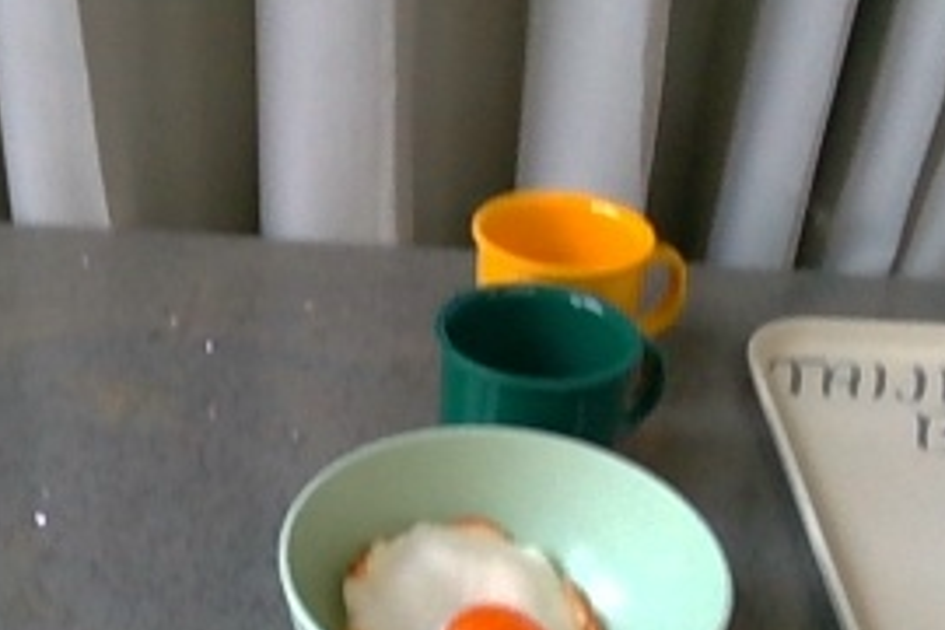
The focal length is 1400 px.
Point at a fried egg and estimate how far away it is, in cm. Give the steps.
Location: (446, 589)
Edge pixels: (344, 585), (600, 622)
Size in pixels = √((600 - 344)² + (622 - 585)²) = 259 px
Actual size ≈ 8.3 cm
Distance from the camera = focal length · actual size / size in pixels = 1400 · 8.3 / 259 = 44.9 cm
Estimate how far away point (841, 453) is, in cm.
55.8
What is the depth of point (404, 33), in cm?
64.3
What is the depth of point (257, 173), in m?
0.741
